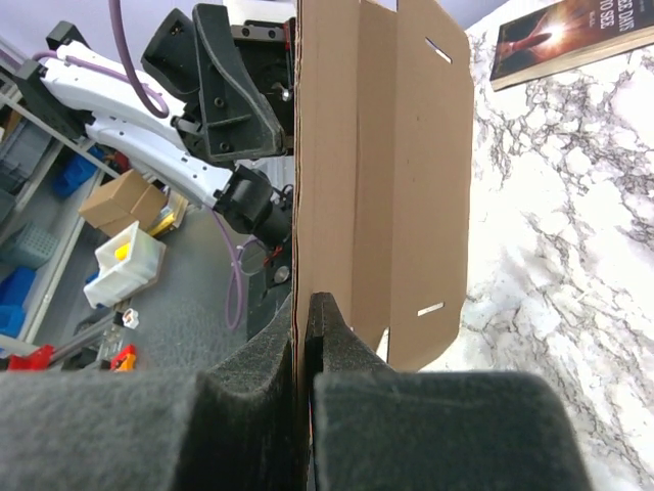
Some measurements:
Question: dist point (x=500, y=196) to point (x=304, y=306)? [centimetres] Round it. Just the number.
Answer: 43

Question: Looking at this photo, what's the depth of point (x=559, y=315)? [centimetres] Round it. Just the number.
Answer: 38

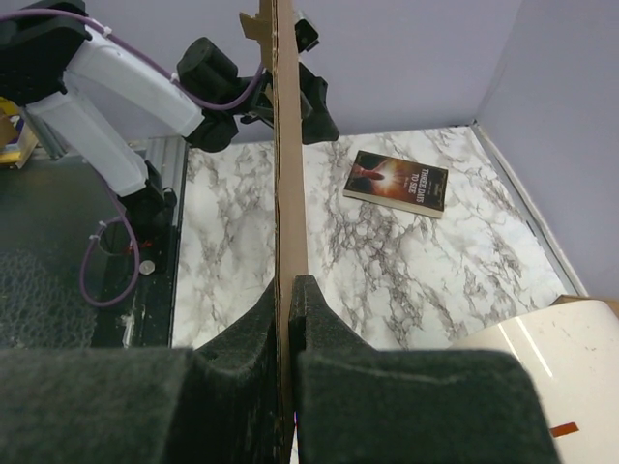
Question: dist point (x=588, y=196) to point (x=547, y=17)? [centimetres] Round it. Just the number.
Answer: 35

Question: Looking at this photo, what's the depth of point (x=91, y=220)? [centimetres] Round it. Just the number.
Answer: 77

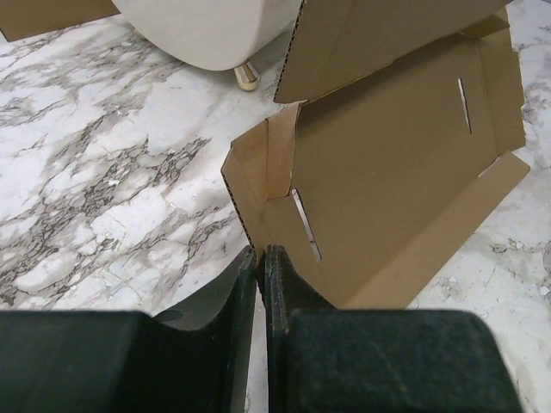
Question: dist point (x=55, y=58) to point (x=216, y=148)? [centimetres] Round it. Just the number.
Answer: 23

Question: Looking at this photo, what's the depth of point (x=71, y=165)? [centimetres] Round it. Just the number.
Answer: 29

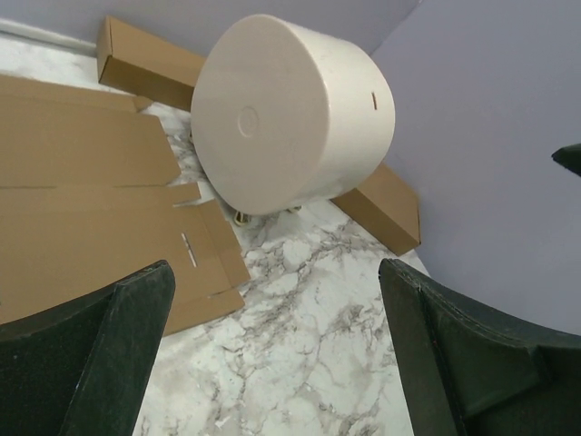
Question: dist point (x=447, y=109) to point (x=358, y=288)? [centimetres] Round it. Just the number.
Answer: 48

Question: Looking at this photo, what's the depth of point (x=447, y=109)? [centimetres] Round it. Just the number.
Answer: 81

